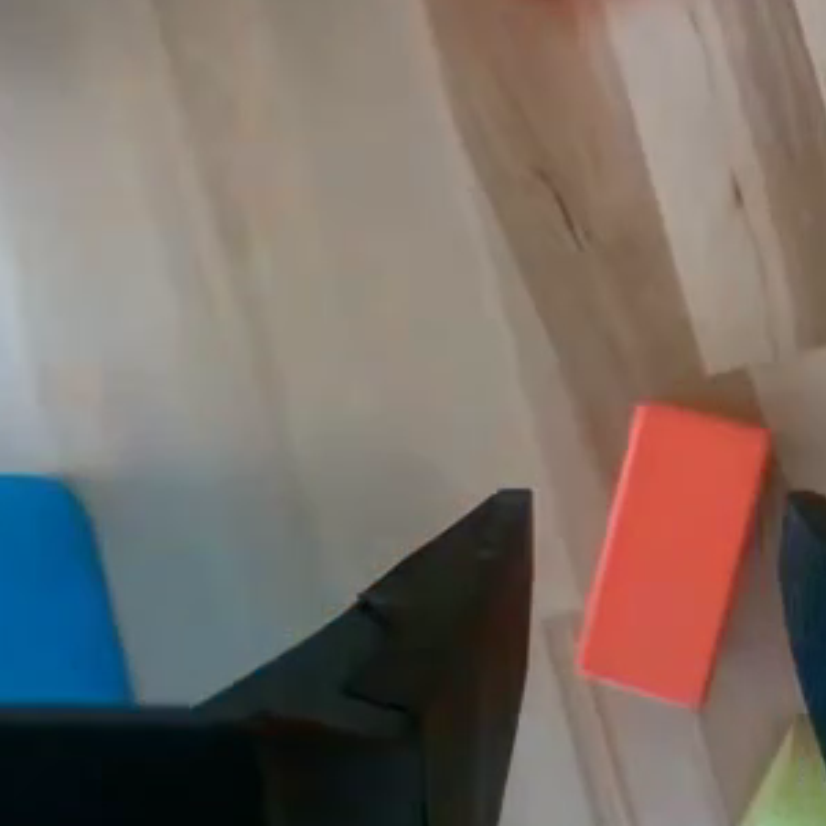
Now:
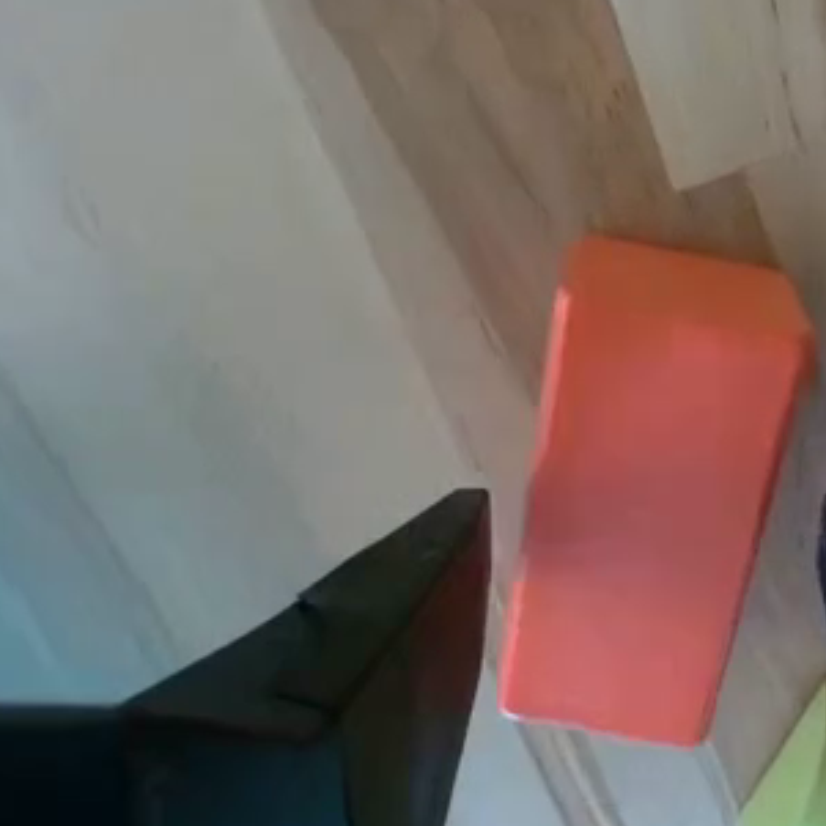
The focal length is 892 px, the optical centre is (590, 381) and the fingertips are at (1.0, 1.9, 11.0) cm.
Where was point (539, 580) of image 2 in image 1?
[608, 586]
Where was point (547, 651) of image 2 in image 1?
[607, 635]
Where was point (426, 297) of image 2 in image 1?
[556, 431]
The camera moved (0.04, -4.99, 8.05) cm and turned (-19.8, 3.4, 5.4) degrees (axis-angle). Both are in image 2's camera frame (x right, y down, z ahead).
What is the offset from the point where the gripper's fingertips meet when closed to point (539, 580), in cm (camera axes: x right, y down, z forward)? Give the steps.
Same point in image 1: (608, 586)
Lens distortion: small
With the camera's turn undone = (608, 586) rotated by (19.8, -3.4, -5.4) degrees = (559, 274)
Disparity in y = 274 - 580 = -306 px
Pixels from centre = 274 - 381 = -107 px
Depth = (focal length · move down - pixels from centre · move ahead) / disparity = (892 · (-4.99) - (-107) · 8.05) / (-306) = (-4451.08 - (-861.35)) / (-306) = -3589.73 / (-306) = 11.7 cm
Right of the camera = (x - centre x) · depth / focal length = (539 - 590) · 11.7 / 892 = -0.7 cm
Down from the camera = (y - centre y) · depth / focal length = (580 - 381) · 11.7 / 892 = 2.6 cm
From the fingertips = (right, down, depth) - fingertips = (-0.7, 2.6, 11.7) - (1.0, 1.9, 11.0) = (-1.7, 0.7, 0.7) cm
Between the fingers? yes
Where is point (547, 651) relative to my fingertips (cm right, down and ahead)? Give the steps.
Same point in image 1: (607, 635)
Lens distortion: small
With the camera's turn undone = (607, 635) rotated by (19.8, -3.4, -5.4) degrees = (563, 320)
Disparity in y = 320 - 651 = -331 px
Pixels from centre = 320 - 381 = -61 px
Depth = (focal length · move down - pixels from centre · move ahead) / disparity = (892 · (-4.99) - (-61) · 8.05) / (-331) = (-4451.08 - (-491.05)) / (-331) = -3960.03 / (-331) = 12.0 cm
Right of the camera = (x - centre x) · depth / focal length = (547 - 590) · 12.0 / 892 = -0.6 cm
Down from the camera = (y - centre y) · depth / focal length = (651 - 381) · 12.0 / 892 = 3.6 cm
From the fingertips = (right, down, depth) - fingertips = (-0.6, 3.6, 12.0) - (1.0, 1.9, 11.0) = (-1.6, 1.7, 1.0) cm
Between the fingers? no
